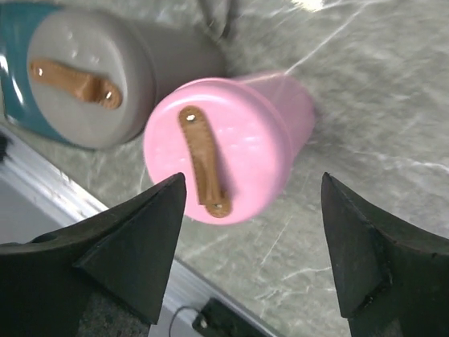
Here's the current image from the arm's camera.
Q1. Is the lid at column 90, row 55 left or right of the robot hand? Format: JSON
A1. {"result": "left"}

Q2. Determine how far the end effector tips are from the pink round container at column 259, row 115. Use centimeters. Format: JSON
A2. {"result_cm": 6.7}

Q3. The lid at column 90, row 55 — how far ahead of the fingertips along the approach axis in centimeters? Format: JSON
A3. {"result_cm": 10.8}

